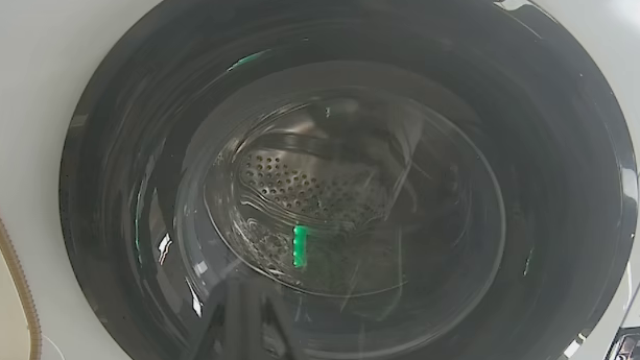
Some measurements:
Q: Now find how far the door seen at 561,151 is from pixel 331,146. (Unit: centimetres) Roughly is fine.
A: 18 cm
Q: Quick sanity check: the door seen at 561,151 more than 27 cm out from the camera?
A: Yep
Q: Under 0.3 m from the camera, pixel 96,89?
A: Nope
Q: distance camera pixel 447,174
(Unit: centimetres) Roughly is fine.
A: 46 cm
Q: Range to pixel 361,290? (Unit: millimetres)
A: 538 mm
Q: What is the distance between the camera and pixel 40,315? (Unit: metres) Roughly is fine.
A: 0.53 m
